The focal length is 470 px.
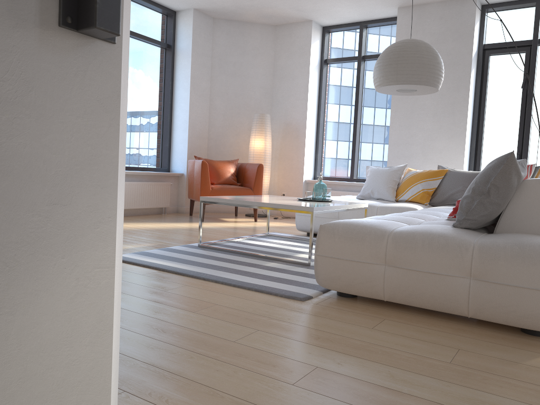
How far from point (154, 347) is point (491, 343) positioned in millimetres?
1410

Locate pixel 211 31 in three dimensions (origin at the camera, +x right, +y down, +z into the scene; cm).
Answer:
(-89, -262, 717)

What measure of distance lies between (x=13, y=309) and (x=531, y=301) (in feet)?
6.70

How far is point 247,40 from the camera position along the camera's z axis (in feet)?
24.0

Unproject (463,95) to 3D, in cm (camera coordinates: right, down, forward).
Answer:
(245, -135, 592)

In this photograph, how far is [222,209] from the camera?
292 inches

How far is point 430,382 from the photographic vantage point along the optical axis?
1.58 meters

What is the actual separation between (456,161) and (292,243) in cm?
279

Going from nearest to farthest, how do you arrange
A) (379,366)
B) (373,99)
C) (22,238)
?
1. (22,238)
2. (379,366)
3. (373,99)

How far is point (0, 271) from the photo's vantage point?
755 millimetres

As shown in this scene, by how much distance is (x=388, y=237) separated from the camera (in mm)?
2419

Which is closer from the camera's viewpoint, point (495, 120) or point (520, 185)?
point (520, 185)

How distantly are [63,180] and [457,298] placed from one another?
1.95 meters

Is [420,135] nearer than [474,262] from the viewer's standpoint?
No

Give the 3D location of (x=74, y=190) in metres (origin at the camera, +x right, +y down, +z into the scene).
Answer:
(-0.36, -0.02, 0.86)

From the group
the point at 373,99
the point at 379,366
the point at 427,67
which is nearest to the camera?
the point at 379,366

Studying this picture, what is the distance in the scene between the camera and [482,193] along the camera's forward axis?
247 centimetres

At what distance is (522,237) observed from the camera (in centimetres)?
220

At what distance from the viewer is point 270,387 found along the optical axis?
1483 mm

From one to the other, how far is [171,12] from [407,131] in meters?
3.84

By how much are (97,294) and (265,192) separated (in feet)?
20.2

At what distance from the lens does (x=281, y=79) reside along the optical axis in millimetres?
7360

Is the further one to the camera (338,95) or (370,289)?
(338,95)
